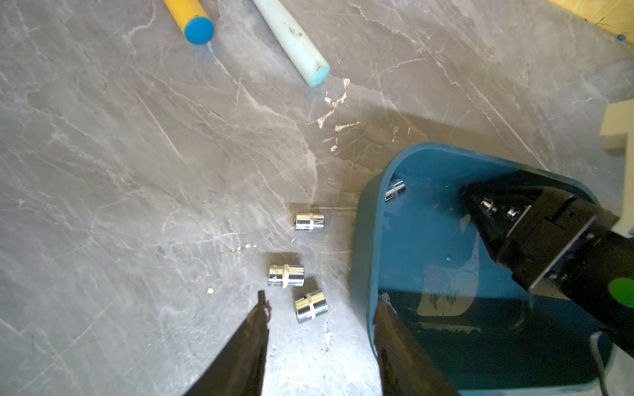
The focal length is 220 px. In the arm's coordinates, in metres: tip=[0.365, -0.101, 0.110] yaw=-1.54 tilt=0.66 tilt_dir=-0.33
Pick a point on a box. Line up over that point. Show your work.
Box: pixel (428, 246)
Where the gripper would land: (289, 275)
Error right in the image ~ 0.143 m
Error up in the image ~ 0.017 m
Image right, in the arm's axes = (cos(yaw), sin(yaw)) = (cos(-1.54), sin(-1.54)) = (0.031, -1.000)
Image up, in the arm's axes = (-sin(yaw), cos(yaw)) = (1.000, 0.031)
Move = error right * image right + error up * image up = 0.143 * (0.031, -1.000) + 0.017 * (1.000, 0.031) = (0.021, -0.142) m
New position = tip + move = (0.365, -0.101) + (0.021, -0.142) = (0.386, -0.243) m
Length of the move = sqrt(0.021**2 + (-0.142)**2) = 0.144 m
Lined up before moving (within 0.02 m)? 0.144 >= 0.02, so no
